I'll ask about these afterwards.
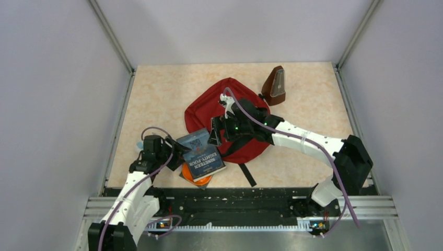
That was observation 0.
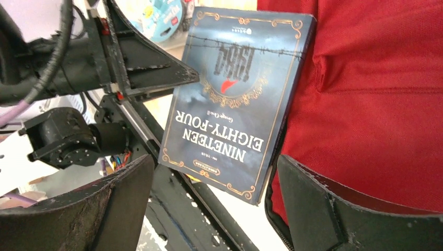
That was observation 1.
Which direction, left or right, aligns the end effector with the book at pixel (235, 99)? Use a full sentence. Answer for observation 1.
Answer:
To center on the book at pixel (235, 99), the arm must translate right.
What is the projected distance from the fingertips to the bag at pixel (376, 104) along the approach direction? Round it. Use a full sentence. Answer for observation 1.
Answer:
Measured along the approach axis, the fingertips are short of the bag at pixel (376, 104) by 2 inches.
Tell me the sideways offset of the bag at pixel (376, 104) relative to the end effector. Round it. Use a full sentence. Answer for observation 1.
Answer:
The horizontal offset in the image from the tool tip to the bag at pixel (376, 104) is 5 inches to the right.
